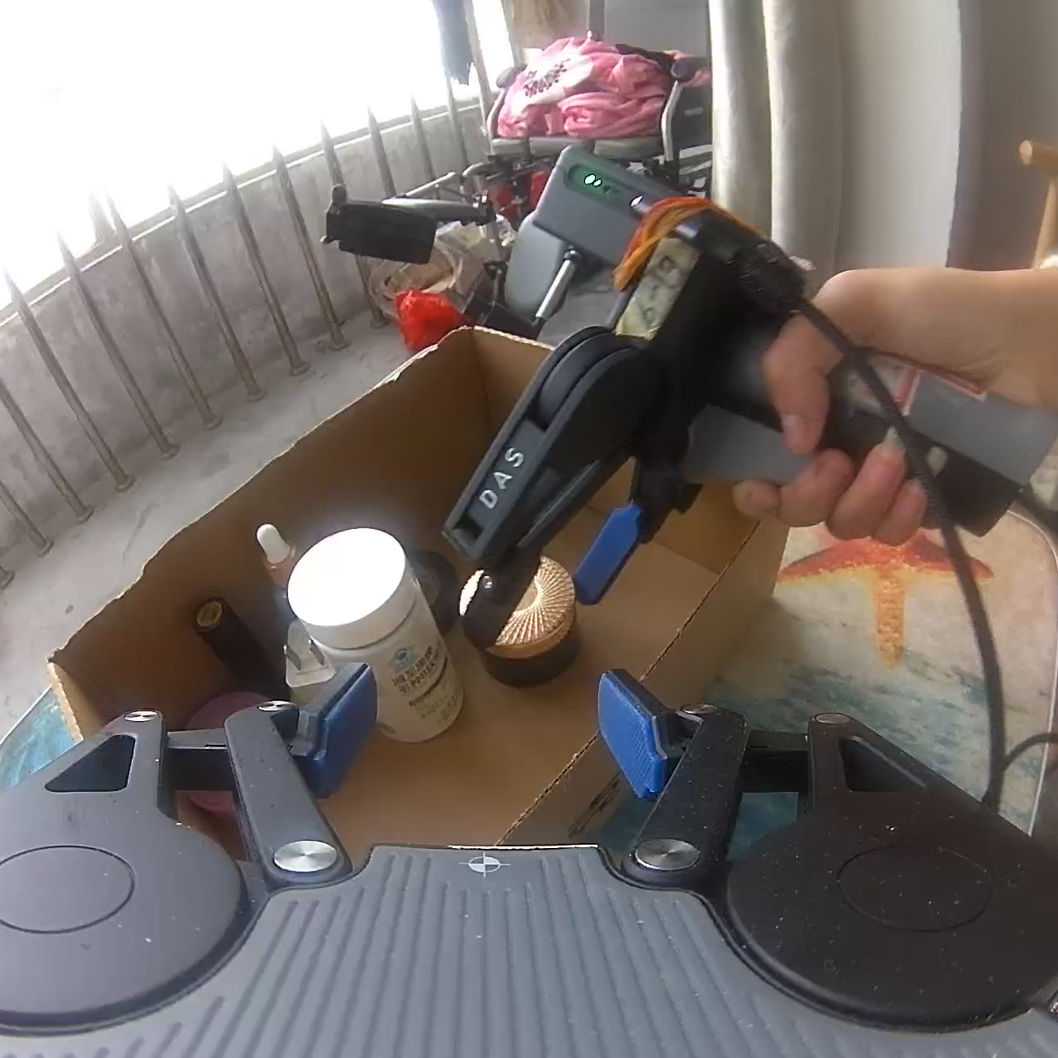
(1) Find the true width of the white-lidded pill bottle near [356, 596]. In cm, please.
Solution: 4.7 centimetres
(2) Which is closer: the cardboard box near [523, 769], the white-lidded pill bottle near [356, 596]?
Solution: the white-lidded pill bottle
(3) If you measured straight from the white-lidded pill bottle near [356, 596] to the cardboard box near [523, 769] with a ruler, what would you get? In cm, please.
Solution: 13.1 centimetres
